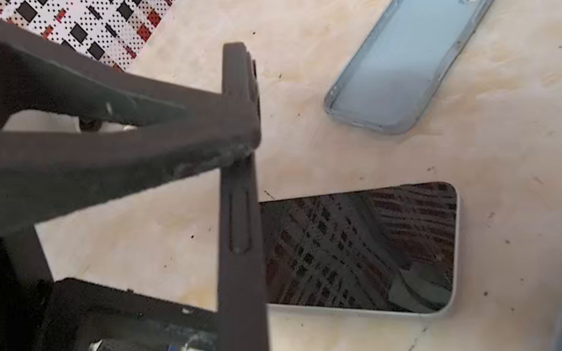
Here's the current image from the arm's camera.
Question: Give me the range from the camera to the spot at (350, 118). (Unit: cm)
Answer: approximately 32 cm

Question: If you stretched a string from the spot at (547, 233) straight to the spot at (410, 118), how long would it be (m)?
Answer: approximately 0.10 m

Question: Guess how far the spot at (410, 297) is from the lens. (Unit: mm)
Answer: approximately 223 mm

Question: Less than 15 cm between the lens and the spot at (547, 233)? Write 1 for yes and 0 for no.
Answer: 0

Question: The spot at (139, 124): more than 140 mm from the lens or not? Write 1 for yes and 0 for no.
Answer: 0

